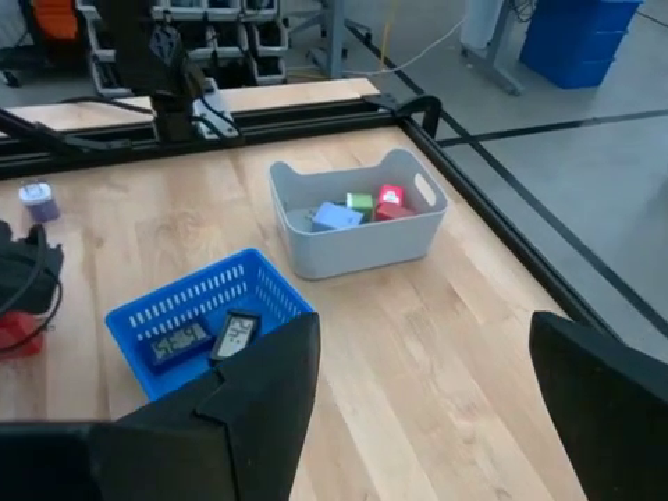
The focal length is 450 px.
- What distance is point 505,56 from the camera at?
A: 3355 mm B: 1473 mm C: 2223 mm
- A
- For this image, determine the depth of point 263,36.
A: 1281 mm B: 2260 mm C: 726 mm
- B
- distance from camera to point 437,265?
A: 1226 mm B: 565 mm
- B
- Looking at this photo, is point 508,429 farther from the camera than point 240,263?
A: No B: Yes
- A
- Say the depth of point 41,192.
A: 560 mm B: 815 mm
- A
- What distance is there between point 437,265 and point 263,36?
A: 2064 mm B: 3715 mm
- A
- How far away does point 543,203 sit from the point where this was shot?
A: 2054 mm B: 1086 mm
- A
- Not the pixel distance, the real one: how far is point 543,203 from point 508,429?
A: 1154 mm B: 707 mm C: 1884 mm D: 433 mm
- C
